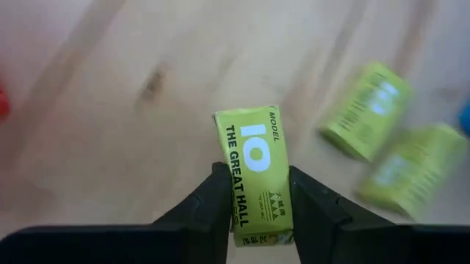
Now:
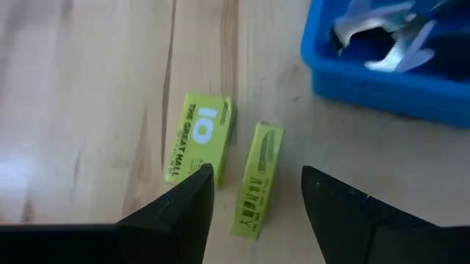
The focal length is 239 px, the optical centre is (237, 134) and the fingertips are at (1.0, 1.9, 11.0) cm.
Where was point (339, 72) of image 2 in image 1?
out of view
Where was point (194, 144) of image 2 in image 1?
[371, 111]
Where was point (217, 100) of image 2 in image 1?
[400, 84]
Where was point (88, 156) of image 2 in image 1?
[242, 63]
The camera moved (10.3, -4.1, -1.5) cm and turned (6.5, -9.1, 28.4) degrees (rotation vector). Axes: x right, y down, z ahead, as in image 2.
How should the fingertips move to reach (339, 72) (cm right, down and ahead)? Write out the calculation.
In image 1: out of view, so can't triangulate
Depth by eye ≈ 10.2 cm
Right of the camera = (x - centre x) · depth / focal length = (339 - 237) · 10.2 / 239 = 4.4 cm
Down from the camera = (y - centre y) · depth / focal length = (72 - 134) · 10.2 / 239 = -2.6 cm
From the fingertips = (right, down, depth) - fingertips = (4.4, -2.6, 10.2) - (1.0, 1.9, 11.0) = (3.4, -4.5, -0.8) cm
Between the fingers? no
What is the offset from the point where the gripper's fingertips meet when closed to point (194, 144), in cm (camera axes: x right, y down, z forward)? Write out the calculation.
In image 1: (371, 111)
Lens distortion: small
Without the rotation = (371, 111) rotated by (-6.5, 9.1, -28.4) degrees = (397, 61)
Shift in x = 397 - 194 = 203 px
Pixels from centre = 397 - 237 = 160 px
Depth = (focal length · move right - pixels from centre · move ahead) / shift = (239 · 10.3 - 160 · (-1.5)) / 203 = (2461.7 - (-240)) / 203 = 2701.7 / 203 = 13.3 cm
Right of the camera = (x - centre x) · depth / focal length = (194 - 237) · 13.3 / 239 = -2.4 cm
Down from the camera = (y - centre y) · depth / focal length = (144 - 134) · 13.3 / 239 = 0.6 cm
From the fingertips = (right, down, depth) - fingertips = (-2.4, 0.6, 13.3) - (1.0, 1.9, 11.0) = (-3.4, -1.3, 2.3) cm
Between the fingers? no
